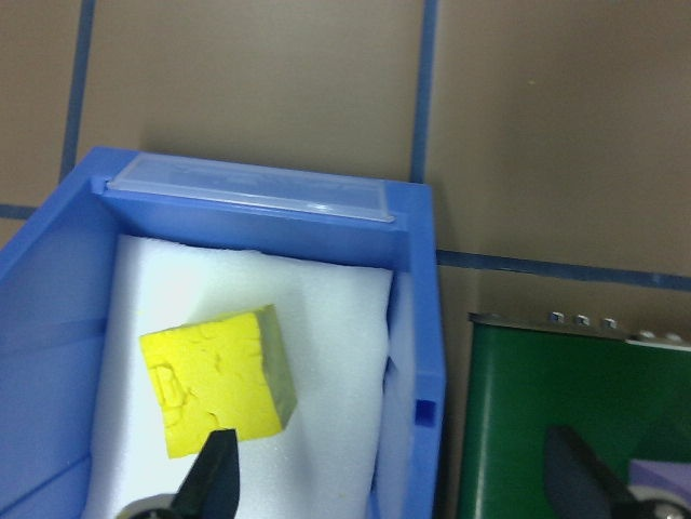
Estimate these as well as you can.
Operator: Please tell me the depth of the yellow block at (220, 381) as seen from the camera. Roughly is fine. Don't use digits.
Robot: Twenty-five centimetres
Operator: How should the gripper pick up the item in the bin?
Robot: Grip opposite sides gently, then lift
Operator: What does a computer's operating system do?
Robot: It manages the hardware and lets other programs run.
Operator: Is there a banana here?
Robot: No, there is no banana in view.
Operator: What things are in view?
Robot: Blue bin, yellow block, white liner, green container, purple object, gripper fingers
